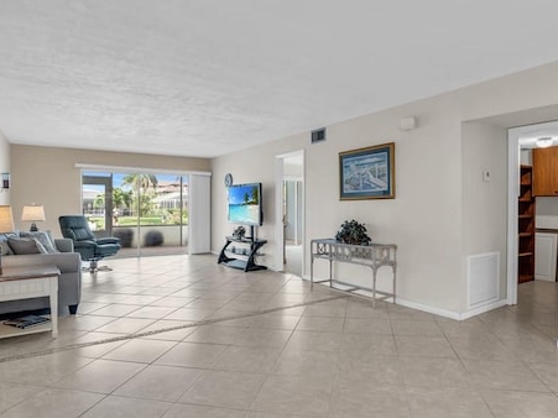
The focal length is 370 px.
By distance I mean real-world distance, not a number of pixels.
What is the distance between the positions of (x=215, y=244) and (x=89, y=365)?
20.8 ft

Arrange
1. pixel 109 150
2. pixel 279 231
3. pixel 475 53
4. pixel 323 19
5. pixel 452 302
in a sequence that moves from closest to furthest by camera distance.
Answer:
1. pixel 323 19
2. pixel 475 53
3. pixel 452 302
4. pixel 279 231
5. pixel 109 150

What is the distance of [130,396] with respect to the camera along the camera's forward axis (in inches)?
92.7

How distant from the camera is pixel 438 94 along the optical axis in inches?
153

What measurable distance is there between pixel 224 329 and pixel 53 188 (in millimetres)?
5978

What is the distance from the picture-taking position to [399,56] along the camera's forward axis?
295 centimetres

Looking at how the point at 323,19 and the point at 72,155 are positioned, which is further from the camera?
the point at 72,155

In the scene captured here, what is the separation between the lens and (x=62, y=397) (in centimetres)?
235

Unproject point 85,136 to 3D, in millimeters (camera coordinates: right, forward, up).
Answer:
(-3299, 6562, 1245)

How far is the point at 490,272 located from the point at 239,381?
3.08 metres

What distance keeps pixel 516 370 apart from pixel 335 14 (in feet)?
9.07

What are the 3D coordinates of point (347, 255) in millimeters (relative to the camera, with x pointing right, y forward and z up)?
(882, 4674, -595)

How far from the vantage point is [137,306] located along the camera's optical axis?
446 centimetres

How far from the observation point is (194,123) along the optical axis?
17.6 feet

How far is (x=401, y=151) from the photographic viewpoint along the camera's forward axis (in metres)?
4.31

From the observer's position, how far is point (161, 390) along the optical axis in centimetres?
242

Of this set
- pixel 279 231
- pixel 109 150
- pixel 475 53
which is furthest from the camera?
pixel 109 150

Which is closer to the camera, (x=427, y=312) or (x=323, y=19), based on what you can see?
(x=323, y=19)

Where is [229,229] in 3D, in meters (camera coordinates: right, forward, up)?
(-1.09, 8.38, -0.46)

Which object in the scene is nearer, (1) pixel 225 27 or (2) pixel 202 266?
(1) pixel 225 27

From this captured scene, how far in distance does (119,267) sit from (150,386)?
17.8 ft

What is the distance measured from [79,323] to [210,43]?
3002 mm

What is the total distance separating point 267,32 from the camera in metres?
2.59
